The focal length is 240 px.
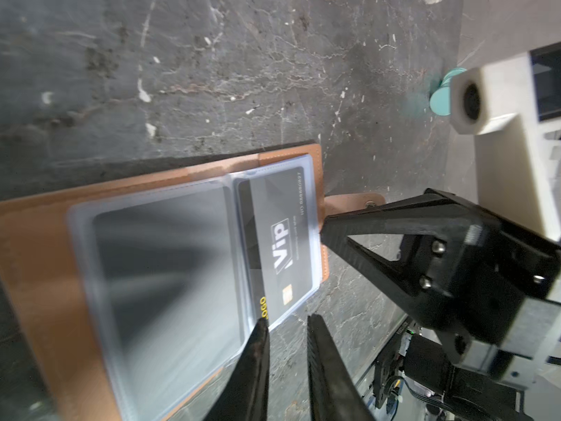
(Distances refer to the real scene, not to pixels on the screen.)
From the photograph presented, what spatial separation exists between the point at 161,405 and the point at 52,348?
0.05 m

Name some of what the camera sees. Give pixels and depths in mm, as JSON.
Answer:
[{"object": "sleeve", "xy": [157, 273], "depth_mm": 99}, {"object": "open card holder", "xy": [27, 255], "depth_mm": 75}]

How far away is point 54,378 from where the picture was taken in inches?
3.30

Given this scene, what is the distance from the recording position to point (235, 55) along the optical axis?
12.1cm

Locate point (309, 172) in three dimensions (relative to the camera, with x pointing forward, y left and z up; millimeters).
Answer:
(164, -20, 25)

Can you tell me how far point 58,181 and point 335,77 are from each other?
18.1 cm

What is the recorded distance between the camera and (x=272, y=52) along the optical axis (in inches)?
5.38

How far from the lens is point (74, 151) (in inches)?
3.29

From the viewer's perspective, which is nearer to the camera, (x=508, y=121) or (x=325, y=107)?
(x=508, y=121)

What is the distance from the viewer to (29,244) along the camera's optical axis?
0.07m

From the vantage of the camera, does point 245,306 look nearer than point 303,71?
Yes

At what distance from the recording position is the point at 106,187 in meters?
0.09

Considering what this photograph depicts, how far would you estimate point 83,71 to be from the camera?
0.08 metres

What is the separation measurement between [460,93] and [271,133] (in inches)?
4.28

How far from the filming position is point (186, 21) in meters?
0.10

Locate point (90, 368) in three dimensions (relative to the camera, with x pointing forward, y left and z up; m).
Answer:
(0.089, 0.067, -0.052)

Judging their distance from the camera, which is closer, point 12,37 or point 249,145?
point 12,37

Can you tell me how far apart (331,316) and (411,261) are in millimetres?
107
